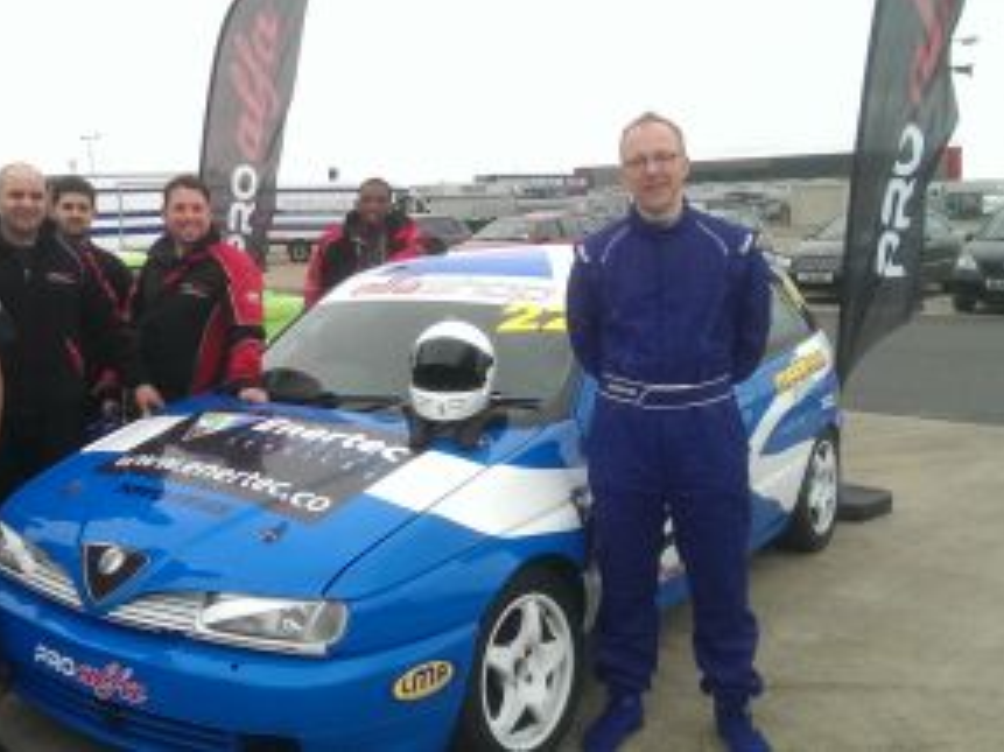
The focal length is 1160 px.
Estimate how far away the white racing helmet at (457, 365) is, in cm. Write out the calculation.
Edges: (452, 319), (452, 424)
Actual span ≈ 31.9 cm
Apparent span = 424 - 319 = 105 px
Depth = focal length * actual span / apparent span = 1160 * 31.9 / 105 = 352.4 cm
